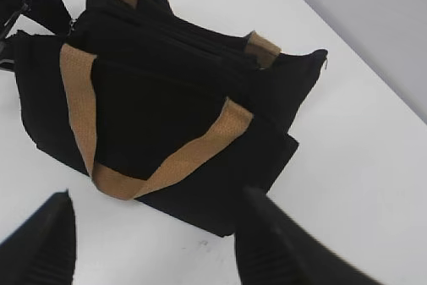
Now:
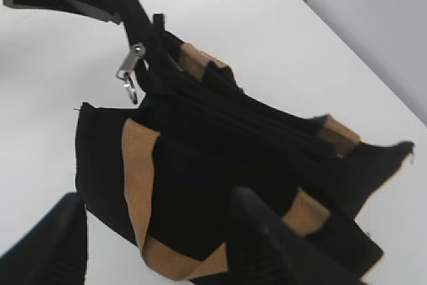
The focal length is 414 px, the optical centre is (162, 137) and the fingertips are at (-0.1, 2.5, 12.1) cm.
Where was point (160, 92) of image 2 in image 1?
[93, 15]
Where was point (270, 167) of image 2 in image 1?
[201, 81]
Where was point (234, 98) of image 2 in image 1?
[168, 21]
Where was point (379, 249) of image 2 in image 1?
[295, 142]
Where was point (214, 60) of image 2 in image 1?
out of view
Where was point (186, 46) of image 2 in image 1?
out of view
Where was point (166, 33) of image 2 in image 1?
out of view
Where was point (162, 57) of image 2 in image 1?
out of view
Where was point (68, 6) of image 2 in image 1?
out of view
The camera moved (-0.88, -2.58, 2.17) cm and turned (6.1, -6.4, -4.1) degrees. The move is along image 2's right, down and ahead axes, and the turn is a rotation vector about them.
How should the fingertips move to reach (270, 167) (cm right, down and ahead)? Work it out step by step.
Match in image 1: (201, 81)
Lens distortion: small
Corrected for the turn = (201, 81) rotated by (-6.1, 6.4, 4.1) degrees = (250, 129)
Shift in y = 129 - 167 = -38 px
Pixels from centre = 129 - 137 = -8 px
Depth = (focal length * move down - pixels from centre * move ahead) / shift = (414 * (-2.58) - (-8) * 2.17) / (-38) = (-1068.12 - (-17.36)) / (-38) = -1050.76 / (-38) = 27.7 cm
Right of the camera = (x - centre x) * depth / focal length = (270 - 162) * 27.7 / 414 = 7.2 cm
Down from the camera = (y - centre y) * depth / focal length = (167 - 137) * 27.7 / 414 = 2.0 cm
Offset = (right, down, depth) - fingertips = (7.2, 2.0, 27.7) - (-0.1, 2.5, 12.1) = (7.3, -0.5, 15.6) cm
Would closing now pinch that exact spot? no
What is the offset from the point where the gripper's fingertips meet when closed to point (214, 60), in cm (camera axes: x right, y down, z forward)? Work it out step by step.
Match in image 1: out of view, so can't triangulate
Depth ≈ 32.1 cm
Right of the camera = (x - centre x) * depth / focal length = (214 - 162) * 32.1 / 414 = 4.0 cm
Down from the camera = (y - centre y) * depth / focal length = (60 - 137) * 32.1 / 414 = -6.0 cm
Offset = (right, down, depth) - fingertips = (4.0, -6.0, 32.1) - (-0.1, 2.5, 12.1) = (4.1, -8.5, 20.0) cm
Would closing now pinch that exact spot? no
